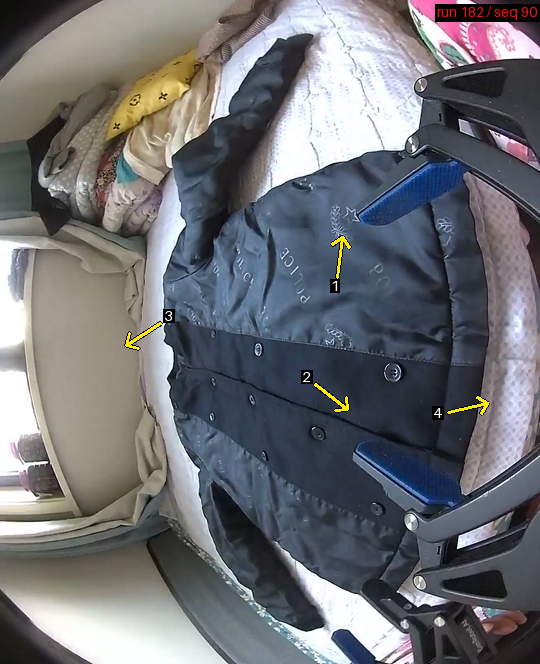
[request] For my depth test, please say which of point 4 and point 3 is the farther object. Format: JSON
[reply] {"value": "point 3"}
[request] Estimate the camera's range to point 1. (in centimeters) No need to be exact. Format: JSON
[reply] {"value_cm": 20}
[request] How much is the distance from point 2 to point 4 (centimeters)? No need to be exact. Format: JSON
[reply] {"value_cm": 12}
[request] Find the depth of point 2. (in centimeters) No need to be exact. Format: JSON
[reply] {"value_cm": 21}
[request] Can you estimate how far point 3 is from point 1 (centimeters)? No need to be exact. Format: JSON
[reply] {"value_cm": 105}
